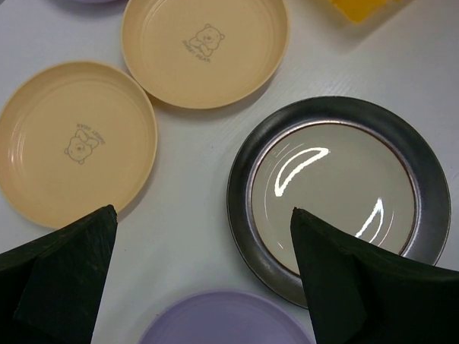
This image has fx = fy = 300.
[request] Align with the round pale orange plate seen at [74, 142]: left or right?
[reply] Left
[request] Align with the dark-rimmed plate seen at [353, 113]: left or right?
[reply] Right
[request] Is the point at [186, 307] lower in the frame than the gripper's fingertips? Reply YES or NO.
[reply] YES
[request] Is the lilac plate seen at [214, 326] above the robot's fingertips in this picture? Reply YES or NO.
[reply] NO
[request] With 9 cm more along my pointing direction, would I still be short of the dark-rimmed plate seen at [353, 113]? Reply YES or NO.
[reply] YES
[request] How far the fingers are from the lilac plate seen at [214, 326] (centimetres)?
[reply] 21.3 cm
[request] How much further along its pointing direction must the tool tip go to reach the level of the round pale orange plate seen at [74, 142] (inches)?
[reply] 7.3 in
